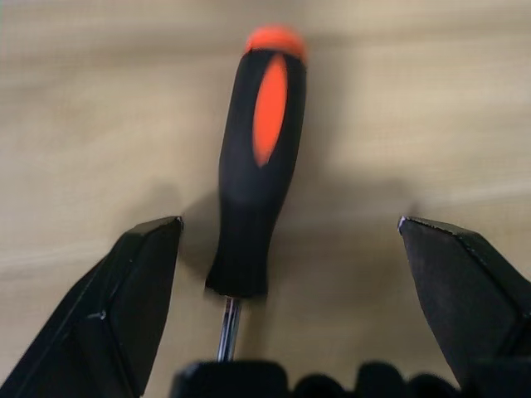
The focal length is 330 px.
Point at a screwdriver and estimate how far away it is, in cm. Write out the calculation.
Location: (266, 108)
Edges: (218, 187), (284, 200)
Apparent size = √((284 - 218)² + (200 - 187)²) = 67 px
Physical size ≈ 2.0 cm
Depth = focal length · physical size / apparent size = 330 · 2.0 / 67 = 9.9 cm
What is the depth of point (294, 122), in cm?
9.8
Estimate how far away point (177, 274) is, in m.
0.106
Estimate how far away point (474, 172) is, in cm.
11.7
